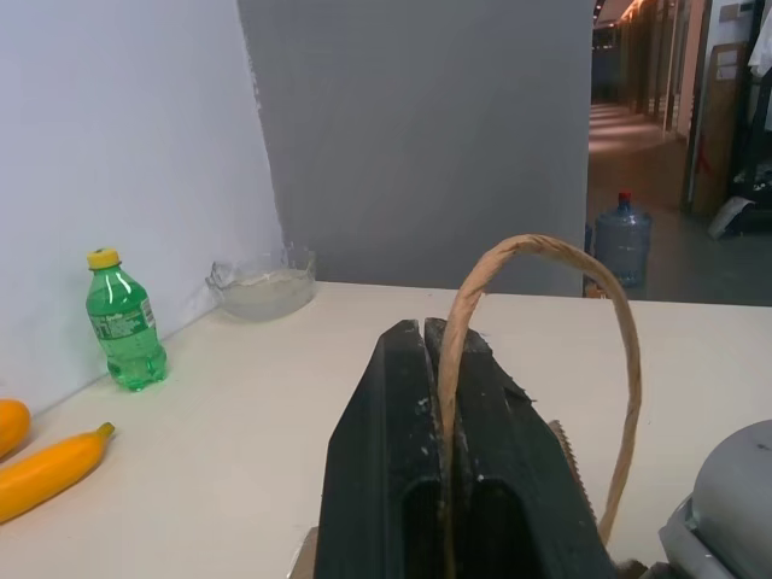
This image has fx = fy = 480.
> Next: overall length of the bottle at pixel <118, 310>. I need it in cm. Tell me briefly.
close to 16.2cm
> How far back from the lens is the bottle at pixel <118, 310> (cm)? Tell me briefly.
50.0cm or so.
